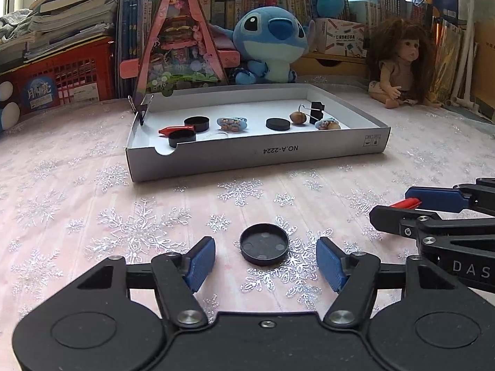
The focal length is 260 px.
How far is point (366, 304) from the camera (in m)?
0.064
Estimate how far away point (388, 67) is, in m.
0.542
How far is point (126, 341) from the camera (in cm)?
4.5
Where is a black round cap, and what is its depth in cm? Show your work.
Position in the image: (265, 243)
Edge pixels: (240, 247), (289, 242)
Size in the image = sqrt((289 - 240)^2 + (247 - 242)^2) = 49 px
Physical size ≈ 3.3 cm
Distance = focal length * physical size / size in the image = 260 * 3.3 / 49 = 17.5 cm
